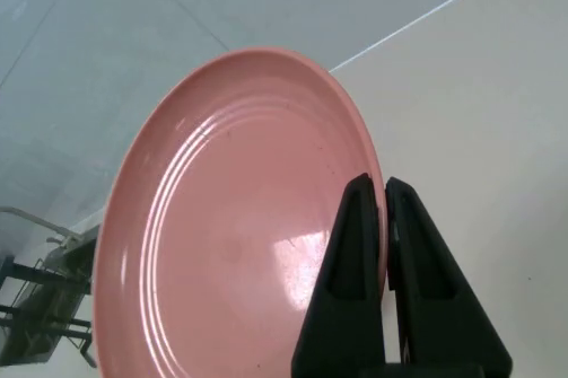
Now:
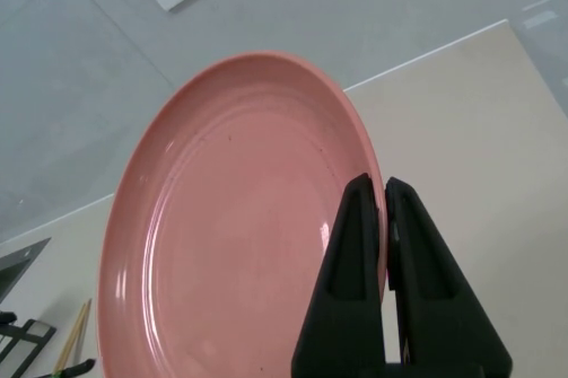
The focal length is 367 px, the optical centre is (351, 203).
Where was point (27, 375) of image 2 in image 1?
hidden
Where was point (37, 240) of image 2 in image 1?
hidden
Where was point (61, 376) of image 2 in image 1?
hidden
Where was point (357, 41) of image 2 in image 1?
out of view
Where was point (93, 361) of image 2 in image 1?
hidden
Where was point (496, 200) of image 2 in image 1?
out of view
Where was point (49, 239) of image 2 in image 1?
hidden
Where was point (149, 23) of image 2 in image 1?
out of view
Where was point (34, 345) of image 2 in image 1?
hidden
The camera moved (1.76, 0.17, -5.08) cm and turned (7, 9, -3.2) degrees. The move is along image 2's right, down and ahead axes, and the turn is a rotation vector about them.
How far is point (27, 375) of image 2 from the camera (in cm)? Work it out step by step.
Match in image 1: hidden, so can't triangulate
Depth ≈ 62.6 cm
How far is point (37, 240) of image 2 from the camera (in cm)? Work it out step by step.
Match in image 1: hidden, so can't triangulate
Depth ≈ 106.3 cm
